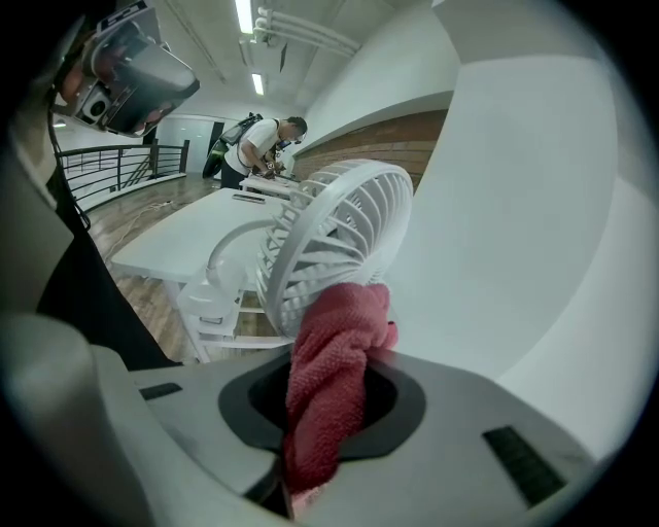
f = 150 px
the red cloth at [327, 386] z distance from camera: 6.4 cm.
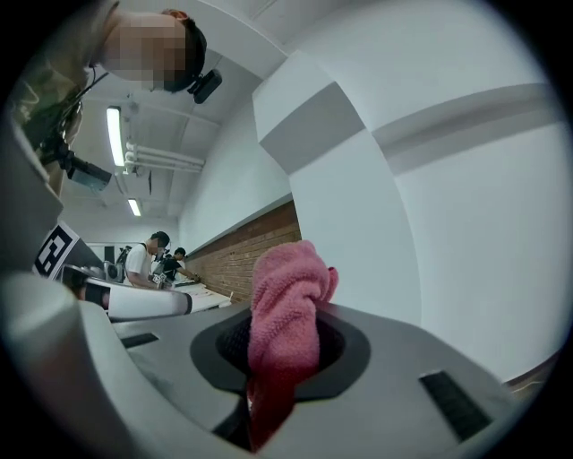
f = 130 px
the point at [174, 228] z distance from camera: 369.0 cm.
